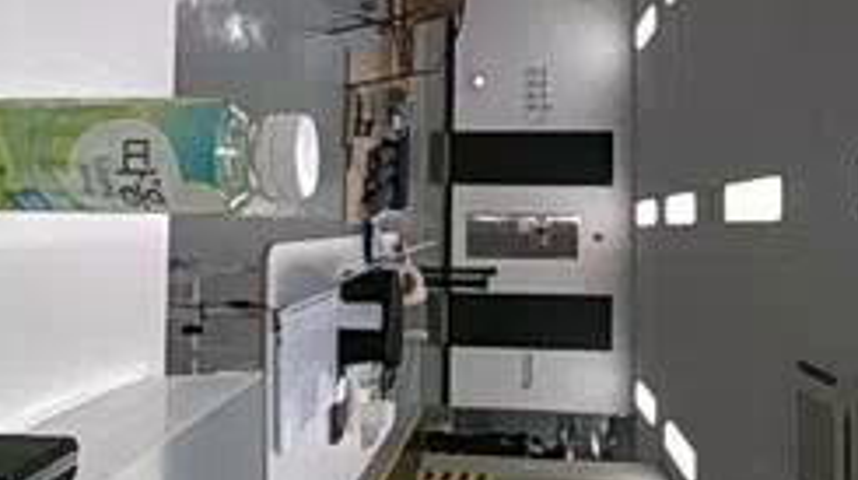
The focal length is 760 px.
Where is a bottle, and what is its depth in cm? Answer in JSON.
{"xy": [127, 155], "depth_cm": 32.4}
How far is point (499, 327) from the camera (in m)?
7.591
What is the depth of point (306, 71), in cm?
406.4
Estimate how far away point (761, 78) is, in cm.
497.1
